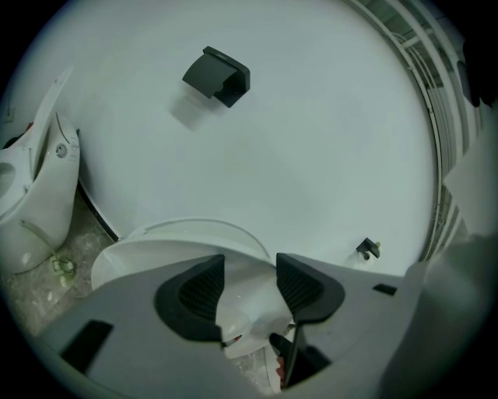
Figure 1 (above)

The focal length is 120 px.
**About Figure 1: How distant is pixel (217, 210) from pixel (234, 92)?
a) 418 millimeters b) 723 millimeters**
a

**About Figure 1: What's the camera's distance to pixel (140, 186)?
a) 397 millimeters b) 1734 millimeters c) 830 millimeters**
a

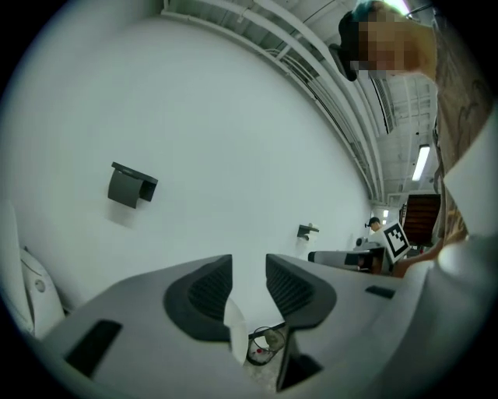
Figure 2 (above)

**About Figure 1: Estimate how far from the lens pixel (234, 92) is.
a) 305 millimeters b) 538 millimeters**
a

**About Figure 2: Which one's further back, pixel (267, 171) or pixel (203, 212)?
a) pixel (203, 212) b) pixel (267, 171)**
b

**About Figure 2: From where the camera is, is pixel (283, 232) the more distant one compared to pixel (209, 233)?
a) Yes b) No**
a

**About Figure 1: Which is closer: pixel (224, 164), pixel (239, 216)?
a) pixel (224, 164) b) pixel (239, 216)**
a

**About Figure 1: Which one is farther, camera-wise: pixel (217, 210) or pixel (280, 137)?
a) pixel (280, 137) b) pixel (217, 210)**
b

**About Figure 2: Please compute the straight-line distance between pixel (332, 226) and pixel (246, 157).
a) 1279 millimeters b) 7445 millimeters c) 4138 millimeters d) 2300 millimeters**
a

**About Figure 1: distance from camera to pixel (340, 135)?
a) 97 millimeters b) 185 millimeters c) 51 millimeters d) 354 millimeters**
d

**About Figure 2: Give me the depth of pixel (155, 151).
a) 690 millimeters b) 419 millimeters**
b

